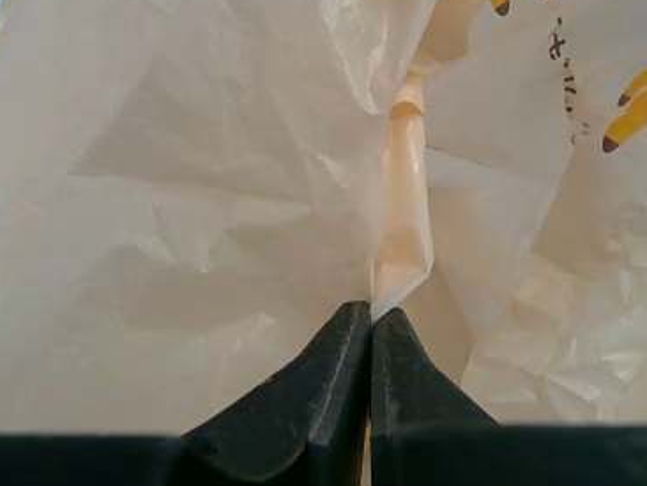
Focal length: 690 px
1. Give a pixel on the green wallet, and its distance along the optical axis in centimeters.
The camera can't see the green wallet from here.
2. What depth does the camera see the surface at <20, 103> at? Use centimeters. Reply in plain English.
I'd say 34.1 cm.
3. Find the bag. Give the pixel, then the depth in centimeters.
<195, 195>, 17.7 cm
